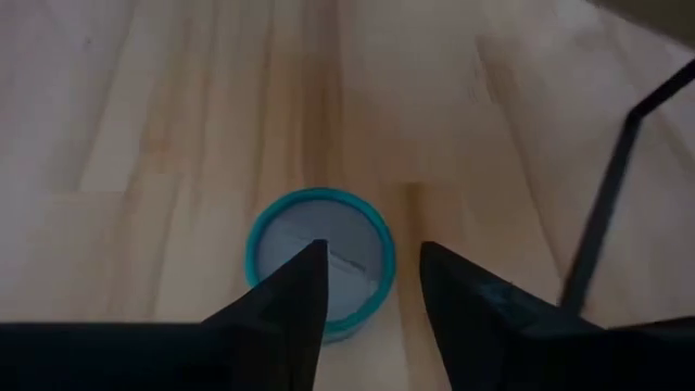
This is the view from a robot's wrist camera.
how far away is the spot at [358, 213] from the camera in this shot
In inches, please. Answer: 6.7
how far away is the spot at [247, 136] from the camera in this shot
In inches, please. Answer: 7.9
how far away is the spot at [449, 357] from the camera in this shot
In inches, please. Answer: 3.4
how far away is the spot at [50, 54] from the camera in this shot
In inches, please. Answer: 8.3
